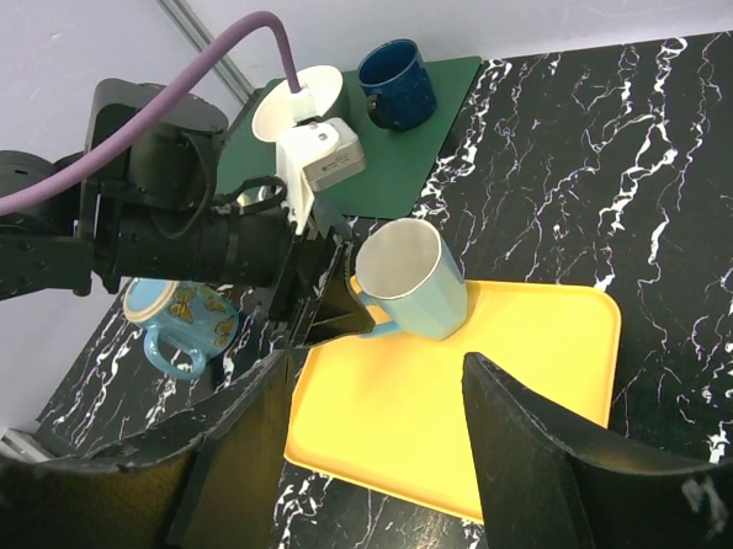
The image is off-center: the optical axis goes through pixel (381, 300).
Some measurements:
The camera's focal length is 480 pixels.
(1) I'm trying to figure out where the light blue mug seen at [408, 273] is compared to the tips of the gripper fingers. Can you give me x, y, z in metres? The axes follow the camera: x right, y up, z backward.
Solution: (0.027, 0.045, -0.303)
